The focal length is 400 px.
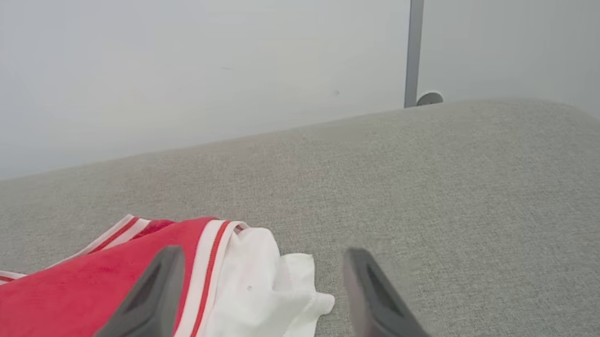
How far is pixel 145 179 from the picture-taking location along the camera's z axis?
38.1cm

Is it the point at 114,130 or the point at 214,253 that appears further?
the point at 114,130

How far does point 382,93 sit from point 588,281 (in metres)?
0.40

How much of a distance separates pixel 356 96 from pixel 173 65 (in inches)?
10.29

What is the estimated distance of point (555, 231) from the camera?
0.930 ft

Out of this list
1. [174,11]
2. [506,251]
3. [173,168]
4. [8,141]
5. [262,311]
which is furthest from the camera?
[8,141]

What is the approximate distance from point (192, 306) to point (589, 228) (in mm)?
260

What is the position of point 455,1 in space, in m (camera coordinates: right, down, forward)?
(0.222, -0.240, 0.623)

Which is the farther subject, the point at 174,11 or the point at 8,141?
the point at 8,141

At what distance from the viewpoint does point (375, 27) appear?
559mm

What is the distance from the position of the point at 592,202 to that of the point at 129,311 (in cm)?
32.9

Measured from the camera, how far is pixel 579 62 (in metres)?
0.70

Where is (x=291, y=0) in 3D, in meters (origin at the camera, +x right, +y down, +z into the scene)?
(-0.011, -0.211, 0.524)

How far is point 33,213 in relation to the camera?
35.6 cm

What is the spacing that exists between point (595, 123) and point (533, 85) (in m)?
0.34

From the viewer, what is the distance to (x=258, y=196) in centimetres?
33.7

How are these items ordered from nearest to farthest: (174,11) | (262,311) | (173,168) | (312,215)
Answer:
(262,311), (312,215), (173,168), (174,11)

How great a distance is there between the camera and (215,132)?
609mm

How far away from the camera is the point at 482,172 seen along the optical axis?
0.34 m

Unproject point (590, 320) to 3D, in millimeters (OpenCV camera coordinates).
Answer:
(156, 82, 231)

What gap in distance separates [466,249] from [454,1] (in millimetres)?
469

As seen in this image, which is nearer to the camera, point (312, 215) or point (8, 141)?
point (312, 215)

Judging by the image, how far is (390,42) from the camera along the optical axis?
1.880 ft
